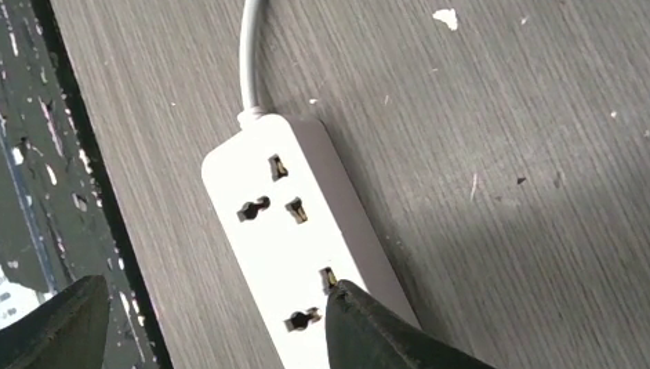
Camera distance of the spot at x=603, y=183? About 22.2 centimeters
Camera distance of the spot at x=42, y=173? About 34.1 centimeters
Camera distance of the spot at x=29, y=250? About 34.5 centimeters
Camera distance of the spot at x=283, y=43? About 27.2 centimeters
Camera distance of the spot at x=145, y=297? About 31.5 centimeters
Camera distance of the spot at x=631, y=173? About 21.9 centimeters
